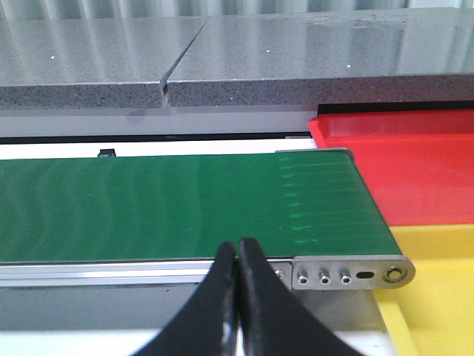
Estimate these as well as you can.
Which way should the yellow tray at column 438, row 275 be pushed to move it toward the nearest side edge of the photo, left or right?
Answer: right
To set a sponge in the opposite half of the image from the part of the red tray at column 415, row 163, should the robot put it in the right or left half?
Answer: left
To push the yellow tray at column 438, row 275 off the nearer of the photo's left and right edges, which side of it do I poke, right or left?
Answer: left
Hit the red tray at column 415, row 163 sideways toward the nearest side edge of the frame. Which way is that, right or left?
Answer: right
